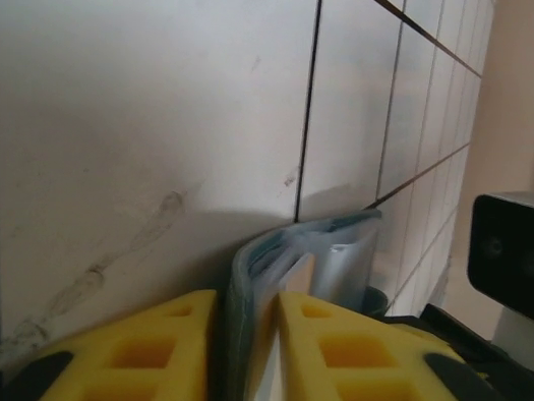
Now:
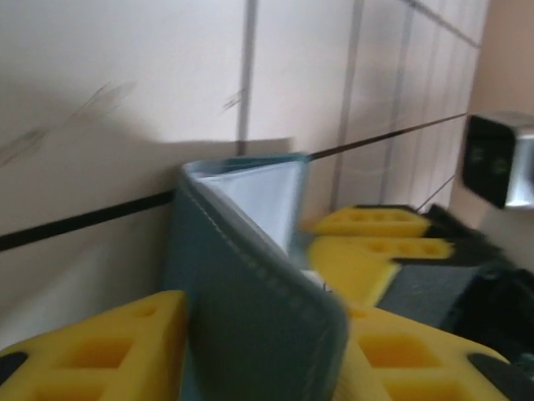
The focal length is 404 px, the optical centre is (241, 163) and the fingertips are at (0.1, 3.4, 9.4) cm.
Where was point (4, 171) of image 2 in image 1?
[62, 318]
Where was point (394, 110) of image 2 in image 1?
[418, 155]
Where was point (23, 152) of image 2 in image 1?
[87, 290]
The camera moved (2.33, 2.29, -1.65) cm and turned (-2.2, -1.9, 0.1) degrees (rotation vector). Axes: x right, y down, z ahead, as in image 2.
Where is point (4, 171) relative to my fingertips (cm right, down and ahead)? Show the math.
Match in image 1: (62, 318)
Lens distortion: small
With the camera's turn undone = (62, 318) rotated by (2.2, 1.9, -0.1) degrees = (80, 299)
Parallax in y = 299 − 171 = 128 px
Pixels from centre = 299 − 163 = 136 px
Depth = (focal length × move down − pixels from centre × move ahead) ÷ parallax = (404 × 2.29 − 136 × (-1.65)) ÷ 128 = (925.16 − (-224.4)) ÷ 128 = 1149.56 ÷ 128 = 9.0 cm
Right of the camera = (x − centre x) × depth ÷ focal length = (4 − 241) × 9.0 ÷ 404 = -5.3 cm
Down from the camera = (y − centre y) × depth ÷ focal length = (171 − 163) × 9.0 ÷ 404 = 0.2 cm
From the fingertips = (right, down, depth) − fingertips = (-5.3, 0.2, 9.0) − (0.1, 3.4, 9.4) = (-5.4, -3.2, -0.4) cm
Would closing now pinch that exact spot? no
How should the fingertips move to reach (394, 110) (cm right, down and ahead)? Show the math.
Match in image 1: (418, 155)
Lens distortion: small
With the camera's turn undone = (418, 155) rotated by (2.2, 1.9, -0.1) degrees = (434, 139)
Parallax in x = 434 − 394 = 40 px
Pixels from centre = 434 − 241 = 193 px
Depth = (focal length × move right − pixels from centre × move ahead) ÷ parallax = (404 × 2.33 − 193 × (-1.65)) ÷ 40 = (941.32 − (-318.45)) ÷ 40 = 1259.77 ÷ 40 = 31.5 cm
Right of the camera = (x − centre x) × depth ÷ focal length = (394 − 241) × 31.5 ÷ 404 = 11.9 cm
Down from the camera = (y − centre y) × depth ÷ focal length = (110 − 163) × 31.5 ÷ 404 = -4.1 cm
From the fingertips = (right, down, depth) − fingertips = (11.9, -4.1, 31.5) − (0.1, 3.4, 9.4) = (11.8, -7.5, 22.1) cm
Would closing now pinch that exact spot? no
